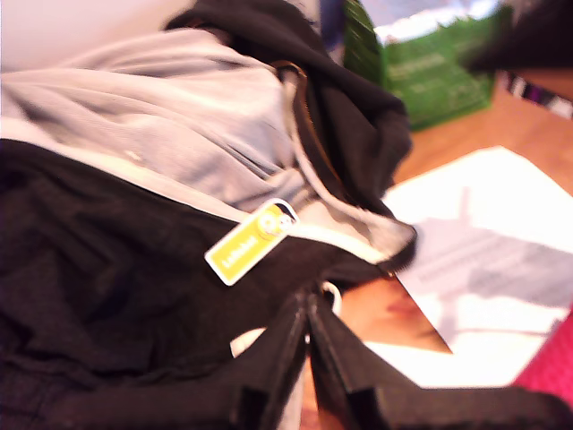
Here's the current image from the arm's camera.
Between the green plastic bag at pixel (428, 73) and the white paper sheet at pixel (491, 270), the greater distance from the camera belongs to the green plastic bag.
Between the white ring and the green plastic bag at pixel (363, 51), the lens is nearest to the white ring.
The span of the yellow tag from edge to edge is 3.9 cm.
